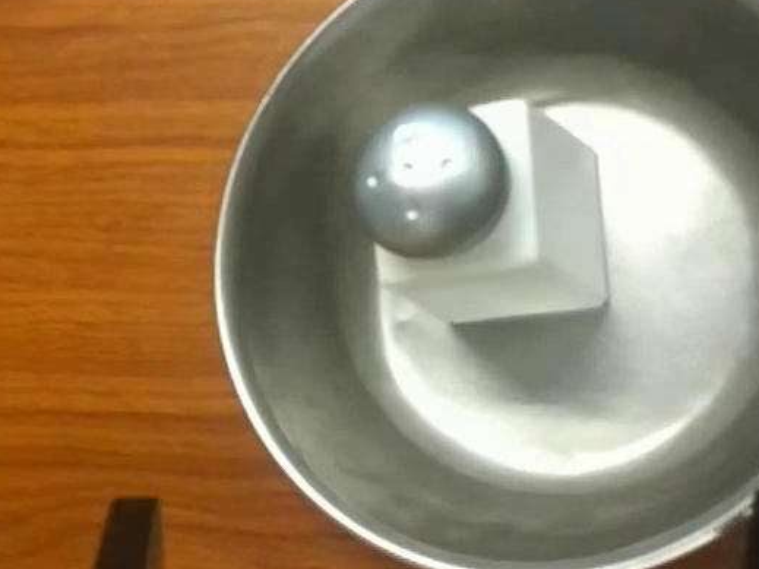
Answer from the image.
The shiny knob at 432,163 vs the steel bowl at 535,451: smaller in real life is the shiny knob.
Sliding the shiny knob over to the steel bowl at 535,451 would move it in the image in this vertical direction: down.
Vertical direction of the white block at 530,272 from the shiny knob in the frame: down
